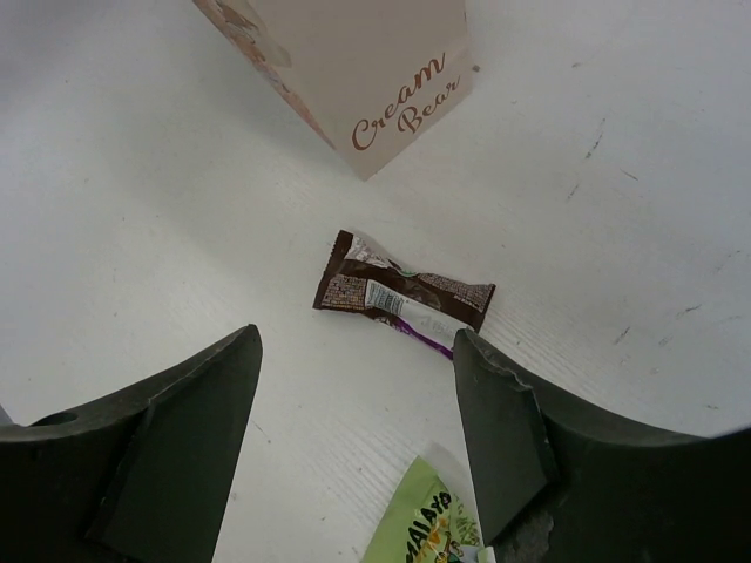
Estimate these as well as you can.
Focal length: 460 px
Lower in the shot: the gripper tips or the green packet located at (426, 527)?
The green packet located at (426, 527) is lower in the shot.
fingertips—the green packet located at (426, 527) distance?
About 18.6 cm from the green packet located at (426, 527).
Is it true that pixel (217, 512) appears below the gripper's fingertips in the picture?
Yes.
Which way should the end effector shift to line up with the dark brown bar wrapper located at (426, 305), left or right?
Right.
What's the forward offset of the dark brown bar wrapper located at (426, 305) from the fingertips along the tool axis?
Approx. 10.3 cm.
